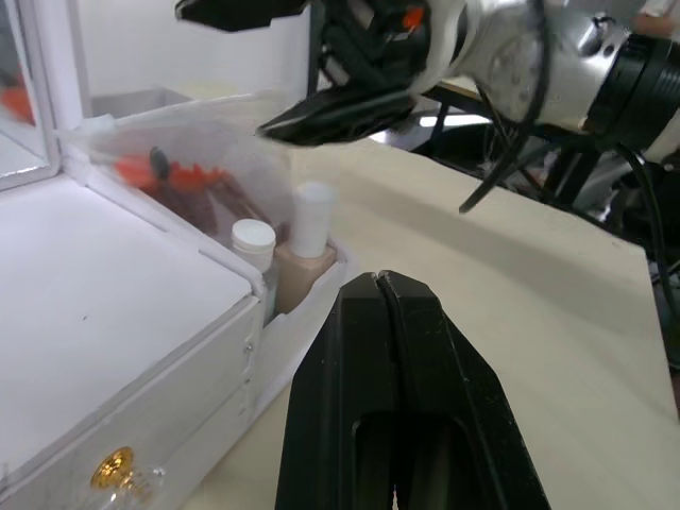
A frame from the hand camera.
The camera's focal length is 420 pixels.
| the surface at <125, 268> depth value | 17 centimeters |
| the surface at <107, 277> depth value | 16 centimeters |
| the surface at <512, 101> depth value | 26 centimeters |
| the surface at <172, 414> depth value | 15 centimeters |
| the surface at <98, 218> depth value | 19 centimeters |
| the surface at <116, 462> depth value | 13 centimeters |
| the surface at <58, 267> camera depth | 16 centimeters |
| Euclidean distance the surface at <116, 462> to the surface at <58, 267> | 8 centimeters |
